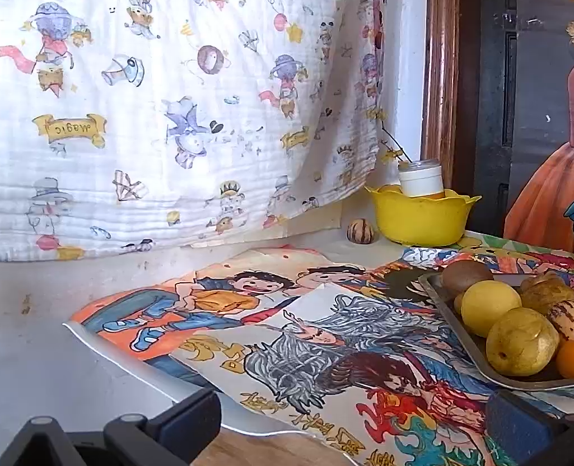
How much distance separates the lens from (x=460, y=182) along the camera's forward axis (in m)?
0.929

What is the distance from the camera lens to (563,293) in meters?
0.337

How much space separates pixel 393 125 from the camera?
2.964 ft

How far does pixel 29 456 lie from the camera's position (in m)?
0.072

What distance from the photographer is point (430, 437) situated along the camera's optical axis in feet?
0.677

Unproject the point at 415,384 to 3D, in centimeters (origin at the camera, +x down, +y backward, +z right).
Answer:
(10.2, -25.8, 8.6)

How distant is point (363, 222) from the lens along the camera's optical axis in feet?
2.464

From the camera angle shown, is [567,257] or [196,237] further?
[567,257]

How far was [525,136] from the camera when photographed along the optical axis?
0.923 metres

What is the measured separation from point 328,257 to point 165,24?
42.2 centimetres

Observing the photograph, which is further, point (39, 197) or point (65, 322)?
point (65, 322)

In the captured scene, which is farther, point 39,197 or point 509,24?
point 509,24

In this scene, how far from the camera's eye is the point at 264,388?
24.4 cm

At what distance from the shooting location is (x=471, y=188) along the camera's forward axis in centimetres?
101.7

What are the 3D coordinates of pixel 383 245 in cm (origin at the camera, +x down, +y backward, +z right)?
(2.1, -74.1, 17.4)

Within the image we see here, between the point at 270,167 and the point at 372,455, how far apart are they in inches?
15.29

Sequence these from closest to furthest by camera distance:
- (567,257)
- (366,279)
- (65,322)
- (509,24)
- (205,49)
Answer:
(65,322) → (205,49) → (366,279) → (567,257) → (509,24)

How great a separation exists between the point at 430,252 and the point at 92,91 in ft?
1.760

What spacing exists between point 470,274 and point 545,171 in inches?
26.57

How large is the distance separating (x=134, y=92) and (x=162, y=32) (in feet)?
0.234

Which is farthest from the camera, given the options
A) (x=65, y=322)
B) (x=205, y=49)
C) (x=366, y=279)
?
(x=366, y=279)

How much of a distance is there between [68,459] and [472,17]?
1.143m

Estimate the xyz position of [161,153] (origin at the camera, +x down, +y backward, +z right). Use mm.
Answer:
(-80, -394, -125)
